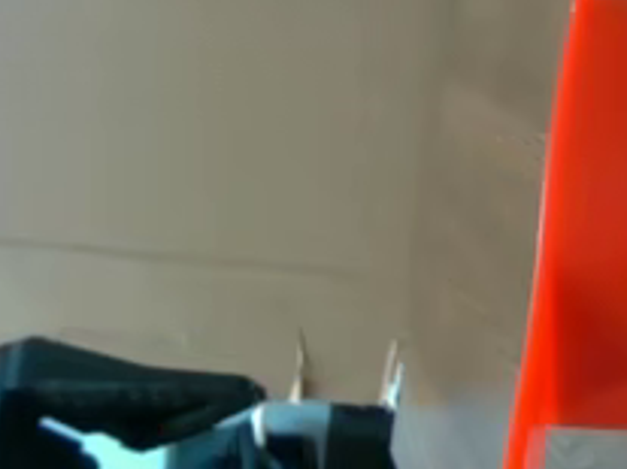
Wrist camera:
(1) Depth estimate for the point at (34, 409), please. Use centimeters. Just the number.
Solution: 34.7
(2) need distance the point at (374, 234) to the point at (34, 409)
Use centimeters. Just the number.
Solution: 75.4
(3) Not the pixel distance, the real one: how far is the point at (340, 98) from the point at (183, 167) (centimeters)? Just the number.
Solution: 17.3
